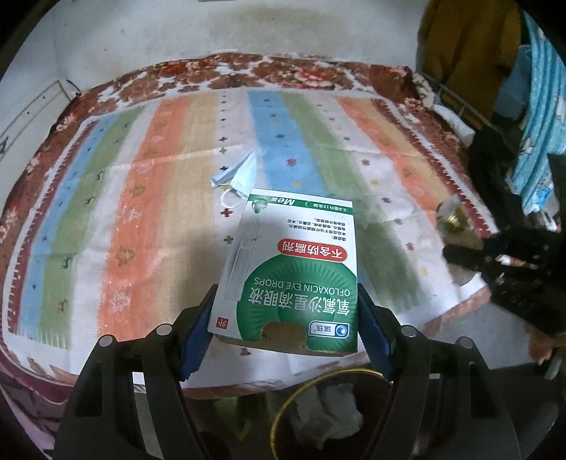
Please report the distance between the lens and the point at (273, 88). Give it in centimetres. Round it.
71 cm
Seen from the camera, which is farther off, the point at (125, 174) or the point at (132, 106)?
the point at (132, 106)
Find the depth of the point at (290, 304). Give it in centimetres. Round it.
10 cm
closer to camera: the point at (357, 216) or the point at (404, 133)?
the point at (357, 216)
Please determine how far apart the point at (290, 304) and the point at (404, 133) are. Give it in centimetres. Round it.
81 cm
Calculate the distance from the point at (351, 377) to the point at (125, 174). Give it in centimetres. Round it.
70 cm
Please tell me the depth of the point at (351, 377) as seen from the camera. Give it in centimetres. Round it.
40 cm
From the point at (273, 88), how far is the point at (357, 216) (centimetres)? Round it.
65 cm
